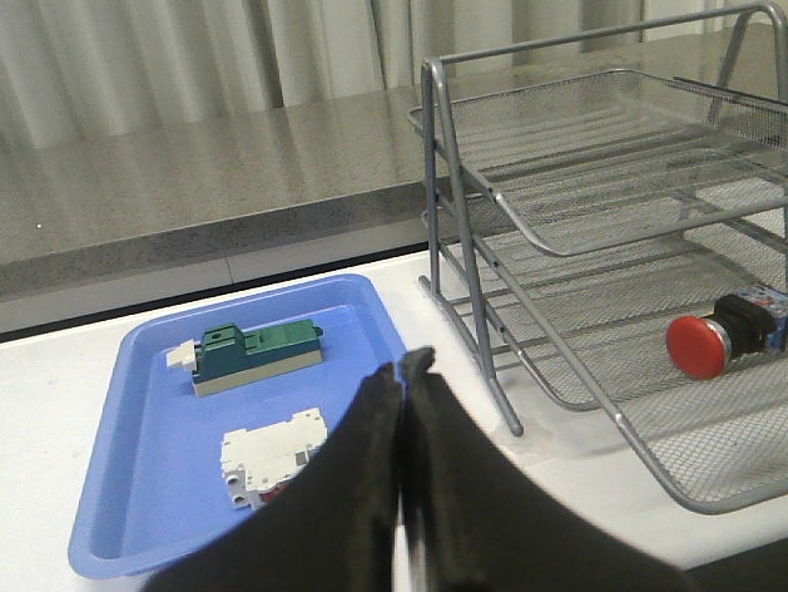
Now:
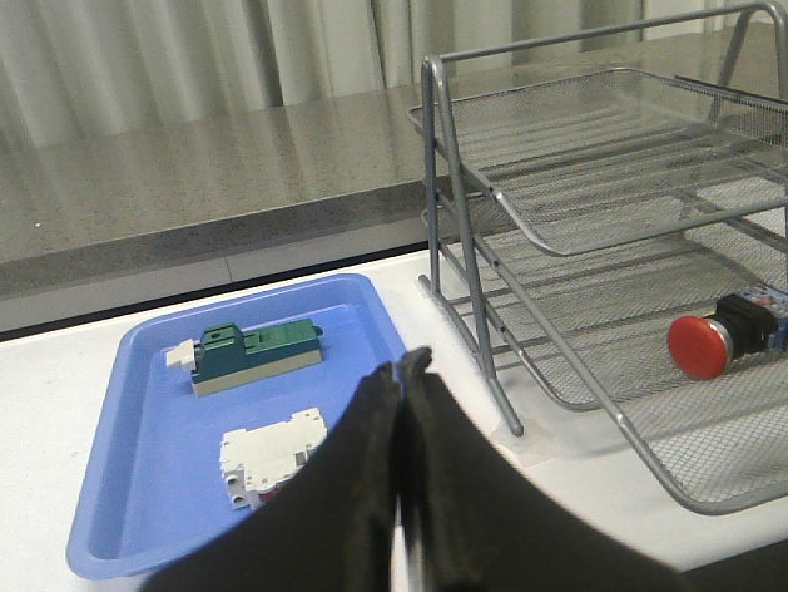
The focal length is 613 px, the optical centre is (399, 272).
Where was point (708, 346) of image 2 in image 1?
[706, 346]
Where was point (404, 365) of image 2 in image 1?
[406, 365]
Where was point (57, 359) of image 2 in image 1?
[58, 359]
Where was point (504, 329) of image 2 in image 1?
[503, 329]
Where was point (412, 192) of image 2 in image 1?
[413, 193]
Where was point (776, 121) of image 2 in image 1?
[774, 121]
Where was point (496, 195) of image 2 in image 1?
[496, 195]
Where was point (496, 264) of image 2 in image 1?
[496, 264]
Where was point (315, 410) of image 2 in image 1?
[315, 410]
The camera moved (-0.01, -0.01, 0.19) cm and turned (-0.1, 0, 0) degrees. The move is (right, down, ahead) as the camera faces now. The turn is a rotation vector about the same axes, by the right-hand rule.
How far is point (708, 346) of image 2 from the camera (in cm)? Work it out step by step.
In image 1: (706, 346)
Lens distortion: small
Without the rotation = (706, 346) rotated by (0.1, 0, 0) degrees = (706, 345)
Disparity in x = 706 − 708 = -2 px, too small to triangulate
Depth ≈ 35.0 cm
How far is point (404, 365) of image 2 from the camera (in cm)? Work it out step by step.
In image 1: (406, 365)
Lens distortion: small
Without the rotation = (406, 365) rotated by (0.1, 0, 0) degrees = (406, 364)
Disparity in x = 406 − 404 = 2 px, too small to triangulate
Depth ≈ 13.7 cm
